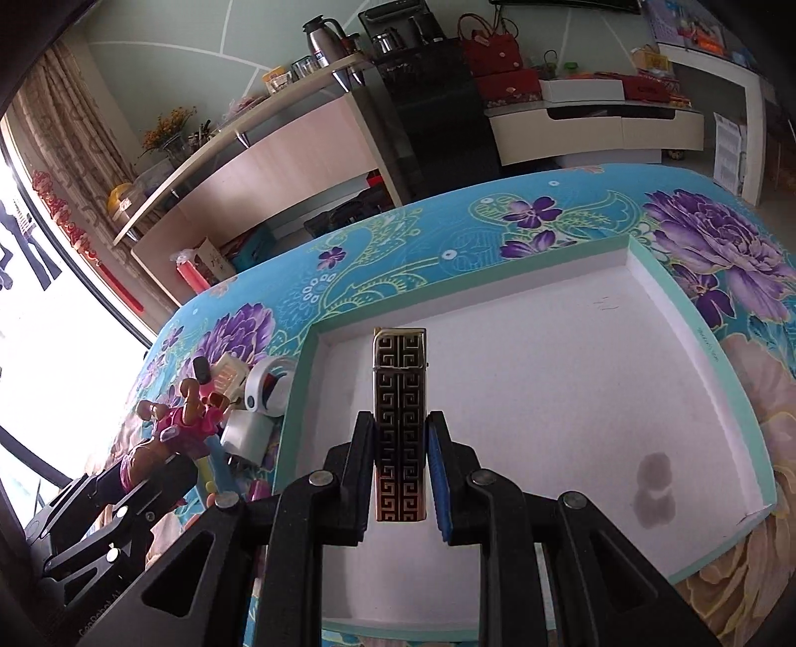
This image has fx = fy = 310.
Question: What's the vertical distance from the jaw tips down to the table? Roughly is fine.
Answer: approximately 7cm

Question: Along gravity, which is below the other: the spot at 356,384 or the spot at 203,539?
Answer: the spot at 356,384

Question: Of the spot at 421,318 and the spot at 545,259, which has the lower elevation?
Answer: the spot at 421,318

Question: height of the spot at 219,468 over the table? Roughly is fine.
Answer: approximately 4cm

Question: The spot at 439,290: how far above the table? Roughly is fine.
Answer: approximately 2cm

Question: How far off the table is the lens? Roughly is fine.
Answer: approximately 19cm

